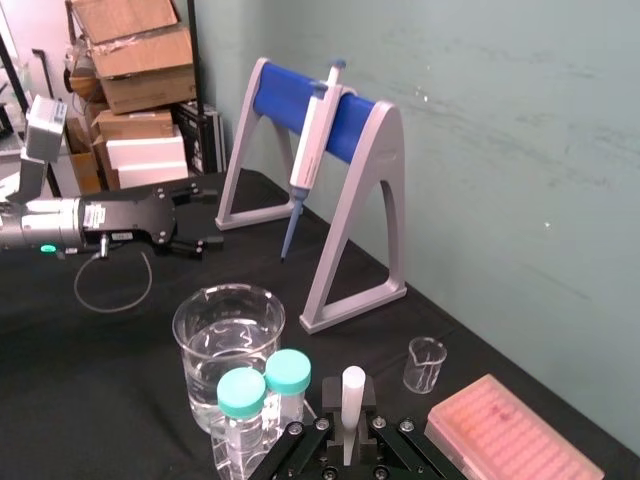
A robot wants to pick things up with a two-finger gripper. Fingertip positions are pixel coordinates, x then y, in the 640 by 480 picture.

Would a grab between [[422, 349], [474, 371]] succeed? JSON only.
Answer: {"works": false, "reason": "slips"}

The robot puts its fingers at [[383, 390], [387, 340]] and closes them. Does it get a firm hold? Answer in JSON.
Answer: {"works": false, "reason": "misses"}

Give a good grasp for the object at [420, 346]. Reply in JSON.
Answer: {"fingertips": [[395, 358], [449, 379]]}

